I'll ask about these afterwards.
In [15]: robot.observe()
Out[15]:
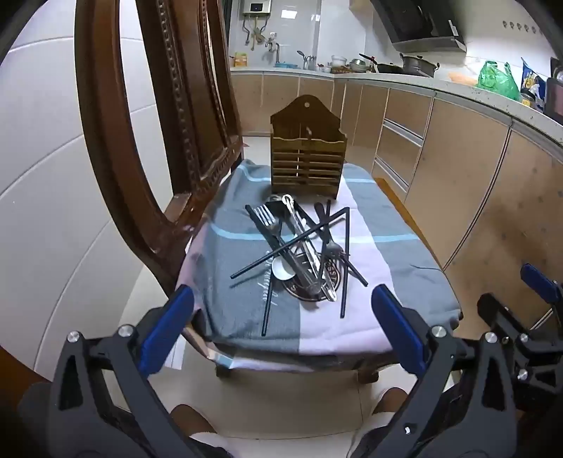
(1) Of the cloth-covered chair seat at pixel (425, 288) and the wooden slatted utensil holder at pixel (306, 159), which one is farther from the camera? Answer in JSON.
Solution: {"result": "wooden slatted utensil holder"}
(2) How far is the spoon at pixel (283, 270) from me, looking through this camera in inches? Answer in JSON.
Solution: {"result_in": 10.8}
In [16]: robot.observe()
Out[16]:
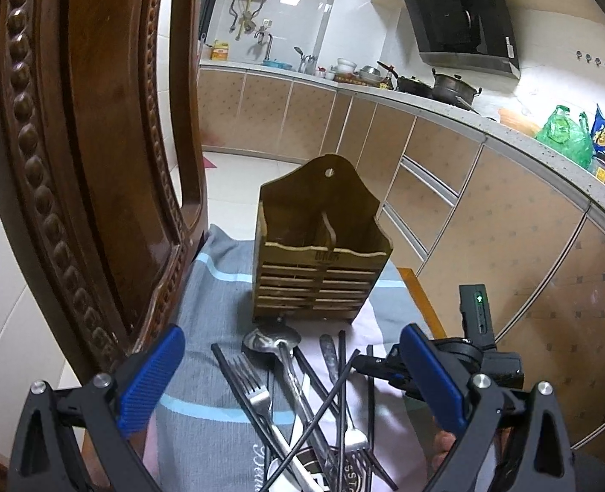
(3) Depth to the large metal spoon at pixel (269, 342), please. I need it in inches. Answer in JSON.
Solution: {"result_in": 10.4}
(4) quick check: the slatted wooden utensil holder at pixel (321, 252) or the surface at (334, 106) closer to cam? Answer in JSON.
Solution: {"result": "slatted wooden utensil holder at pixel (321, 252)"}
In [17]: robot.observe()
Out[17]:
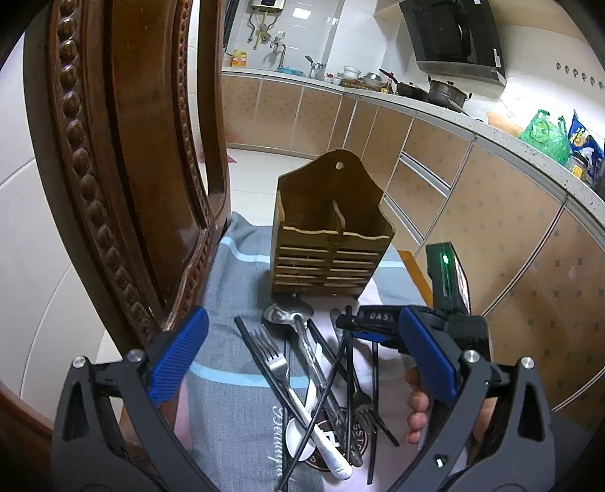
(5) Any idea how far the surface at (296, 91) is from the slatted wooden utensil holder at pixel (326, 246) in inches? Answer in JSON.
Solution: {"result_in": 79.7}
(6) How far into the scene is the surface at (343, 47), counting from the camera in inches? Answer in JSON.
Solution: {"result_in": 66.1}
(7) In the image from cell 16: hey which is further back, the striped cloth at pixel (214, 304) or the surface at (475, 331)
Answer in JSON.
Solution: {"result": "striped cloth at pixel (214, 304)"}
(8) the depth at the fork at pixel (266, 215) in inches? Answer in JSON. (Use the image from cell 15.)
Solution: {"result_in": 14.7}
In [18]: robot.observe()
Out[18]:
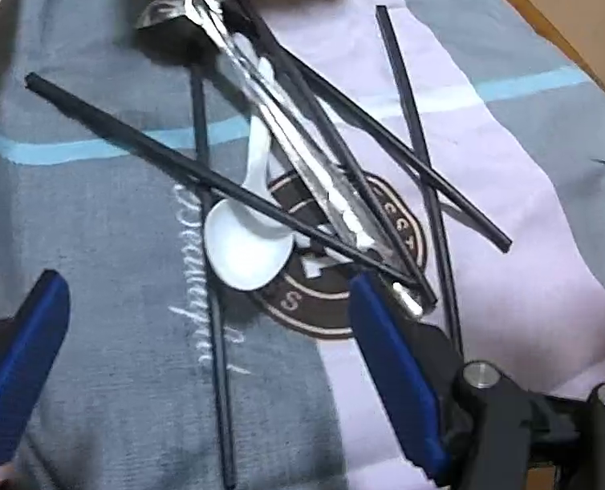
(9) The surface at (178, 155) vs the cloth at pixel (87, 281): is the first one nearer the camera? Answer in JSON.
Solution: {"result": false}
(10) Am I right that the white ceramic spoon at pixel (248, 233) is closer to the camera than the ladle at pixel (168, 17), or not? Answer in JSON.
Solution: {"result": true}
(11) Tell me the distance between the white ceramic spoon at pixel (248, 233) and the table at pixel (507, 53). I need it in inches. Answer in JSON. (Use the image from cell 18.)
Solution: {"result_in": 8.3}
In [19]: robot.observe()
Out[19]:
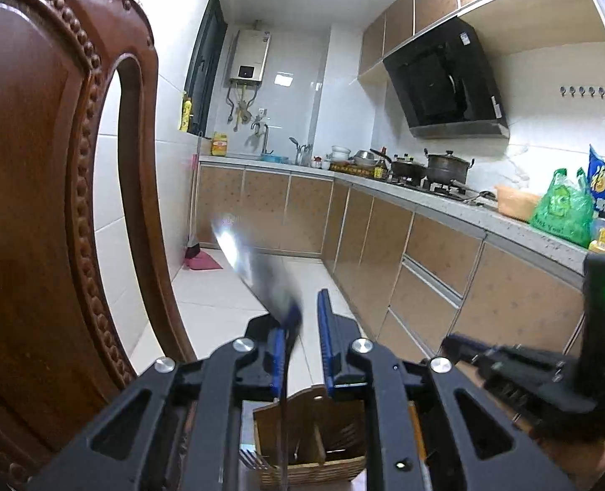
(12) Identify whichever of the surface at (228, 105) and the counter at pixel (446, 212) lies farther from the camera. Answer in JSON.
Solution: {"result": "surface at (228, 105)"}
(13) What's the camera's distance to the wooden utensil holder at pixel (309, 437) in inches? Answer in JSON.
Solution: {"result_in": 10.4}
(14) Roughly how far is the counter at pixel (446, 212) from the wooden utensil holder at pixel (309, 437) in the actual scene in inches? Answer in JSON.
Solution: {"result_in": 30.7}
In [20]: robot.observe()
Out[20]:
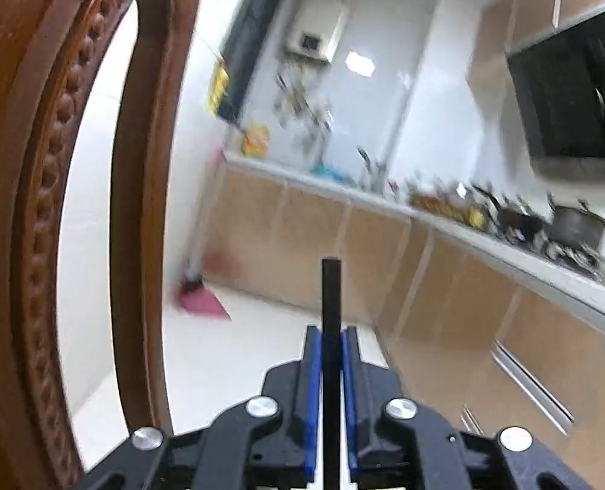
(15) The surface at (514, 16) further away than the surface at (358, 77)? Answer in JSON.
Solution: {"result": false}
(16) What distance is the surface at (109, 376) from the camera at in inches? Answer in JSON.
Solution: {"result_in": 43.7}
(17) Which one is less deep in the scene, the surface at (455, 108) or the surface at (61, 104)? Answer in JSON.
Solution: {"result": "surface at (61, 104)"}
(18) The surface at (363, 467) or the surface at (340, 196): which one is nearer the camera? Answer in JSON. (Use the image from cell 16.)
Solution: {"result": "surface at (363, 467)"}
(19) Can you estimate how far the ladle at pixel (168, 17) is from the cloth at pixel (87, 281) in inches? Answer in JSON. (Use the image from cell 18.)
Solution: {"result_in": 6.2}
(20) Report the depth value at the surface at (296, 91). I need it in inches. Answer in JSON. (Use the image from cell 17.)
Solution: {"result_in": 70.3}
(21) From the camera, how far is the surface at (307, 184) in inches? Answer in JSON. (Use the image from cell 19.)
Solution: {"result_in": 82.9}
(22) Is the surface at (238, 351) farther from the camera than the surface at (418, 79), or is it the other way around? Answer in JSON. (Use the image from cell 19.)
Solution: {"result": "surface at (418, 79)"}
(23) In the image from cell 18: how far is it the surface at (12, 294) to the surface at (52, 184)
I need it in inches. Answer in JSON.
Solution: {"result_in": 2.7}
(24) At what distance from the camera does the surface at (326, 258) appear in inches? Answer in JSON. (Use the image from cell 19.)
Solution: {"result_in": 85.9}
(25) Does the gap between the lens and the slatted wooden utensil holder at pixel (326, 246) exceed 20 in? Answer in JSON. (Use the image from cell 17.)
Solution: {"result": false}
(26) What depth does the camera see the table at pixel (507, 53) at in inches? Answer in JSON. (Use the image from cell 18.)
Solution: {"result_in": 11.2}
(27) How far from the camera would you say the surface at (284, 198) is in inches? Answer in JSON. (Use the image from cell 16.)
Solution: {"result_in": 11.1}
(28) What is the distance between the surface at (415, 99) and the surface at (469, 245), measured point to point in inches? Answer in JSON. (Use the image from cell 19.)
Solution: {"result_in": 50.5}
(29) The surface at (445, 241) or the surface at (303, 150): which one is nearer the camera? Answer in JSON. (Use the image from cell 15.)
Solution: {"result": "surface at (303, 150)"}
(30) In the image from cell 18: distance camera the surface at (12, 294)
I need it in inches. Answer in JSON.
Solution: {"result_in": 6.4}
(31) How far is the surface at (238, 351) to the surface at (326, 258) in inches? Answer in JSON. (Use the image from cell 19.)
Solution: {"result_in": 83.4}
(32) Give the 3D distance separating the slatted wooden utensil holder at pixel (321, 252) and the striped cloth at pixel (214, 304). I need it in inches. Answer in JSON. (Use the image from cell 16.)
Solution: {"result_in": 6.4}
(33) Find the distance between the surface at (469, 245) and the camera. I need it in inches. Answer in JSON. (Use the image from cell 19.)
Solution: {"result_in": 26.5}
